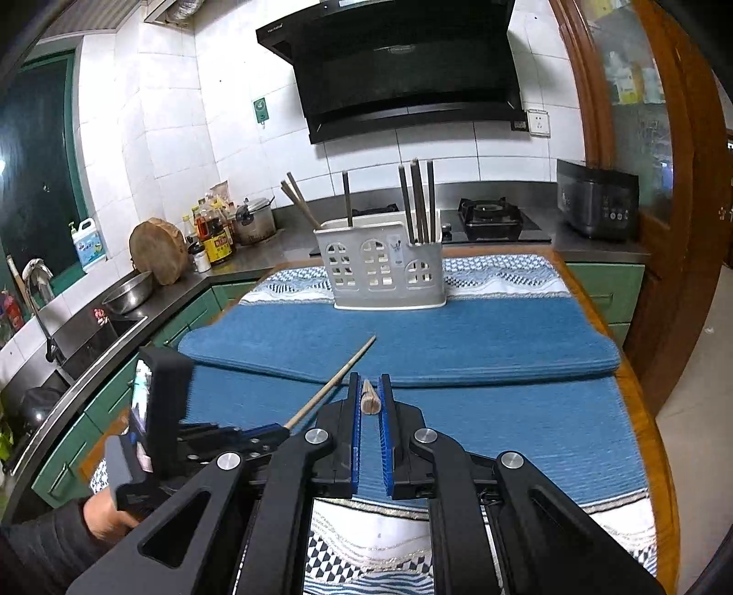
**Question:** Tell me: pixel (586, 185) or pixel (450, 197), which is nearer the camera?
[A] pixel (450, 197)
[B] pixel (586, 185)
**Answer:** [B] pixel (586, 185)

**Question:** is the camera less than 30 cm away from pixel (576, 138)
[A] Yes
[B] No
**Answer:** [B] No

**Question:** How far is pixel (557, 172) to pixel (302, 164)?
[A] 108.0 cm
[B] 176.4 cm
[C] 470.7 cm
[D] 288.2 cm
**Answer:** [A] 108.0 cm

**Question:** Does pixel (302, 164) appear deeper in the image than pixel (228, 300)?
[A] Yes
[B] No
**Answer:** [A] Yes

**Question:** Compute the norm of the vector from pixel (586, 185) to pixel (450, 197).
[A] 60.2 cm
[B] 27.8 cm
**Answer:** [A] 60.2 cm

